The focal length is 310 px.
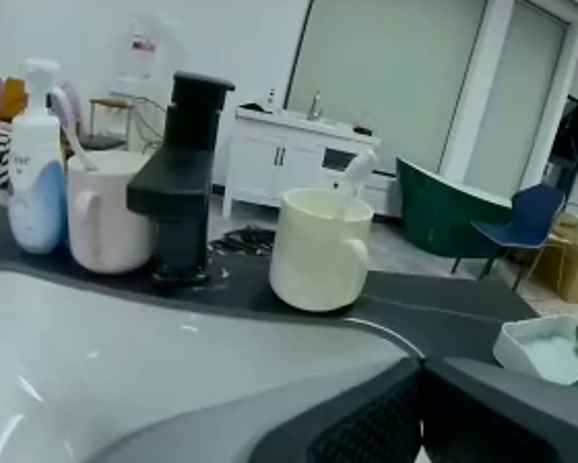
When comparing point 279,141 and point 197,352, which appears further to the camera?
point 279,141

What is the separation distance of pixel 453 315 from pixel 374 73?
2751mm

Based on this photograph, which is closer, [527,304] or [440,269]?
[527,304]

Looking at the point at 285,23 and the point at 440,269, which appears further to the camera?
the point at 285,23

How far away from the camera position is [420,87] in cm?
253.1

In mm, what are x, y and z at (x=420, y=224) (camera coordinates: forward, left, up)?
(2322, -1020, 51)

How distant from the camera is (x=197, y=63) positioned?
2522 mm

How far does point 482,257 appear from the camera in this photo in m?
2.178

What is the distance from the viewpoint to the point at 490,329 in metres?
0.262

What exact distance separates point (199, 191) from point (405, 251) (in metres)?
2.351

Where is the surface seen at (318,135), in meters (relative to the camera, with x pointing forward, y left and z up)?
(2.152, -0.184, 0.669)

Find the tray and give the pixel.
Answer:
(554,346)

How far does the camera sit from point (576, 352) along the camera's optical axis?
0.678ft

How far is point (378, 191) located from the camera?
2.732m

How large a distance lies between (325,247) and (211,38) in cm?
280.1

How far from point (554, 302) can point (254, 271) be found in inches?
93.91

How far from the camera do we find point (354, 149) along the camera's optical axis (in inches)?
85.55

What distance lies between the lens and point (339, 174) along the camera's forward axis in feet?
7.366
